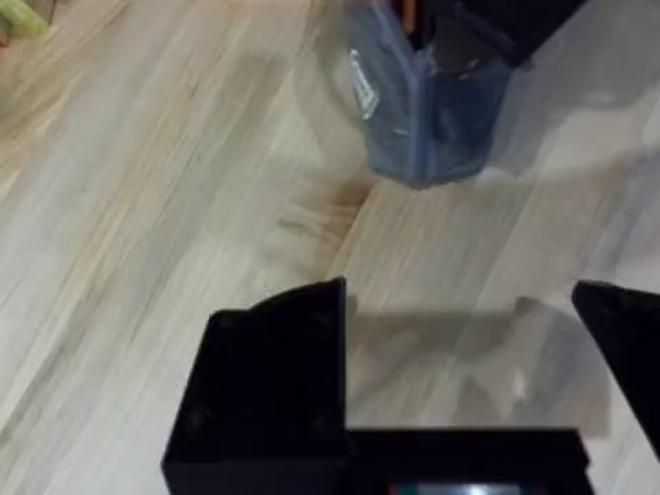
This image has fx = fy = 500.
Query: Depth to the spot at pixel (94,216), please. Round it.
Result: 35 cm from the camera.
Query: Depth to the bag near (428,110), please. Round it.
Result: 26 cm from the camera.
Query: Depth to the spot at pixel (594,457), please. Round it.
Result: 28 cm from the camera.
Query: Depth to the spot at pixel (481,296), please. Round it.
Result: 30 cm from the camera.
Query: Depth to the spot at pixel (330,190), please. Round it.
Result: 33 cm from the camera.
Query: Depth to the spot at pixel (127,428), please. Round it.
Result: 32 cm from the camera.
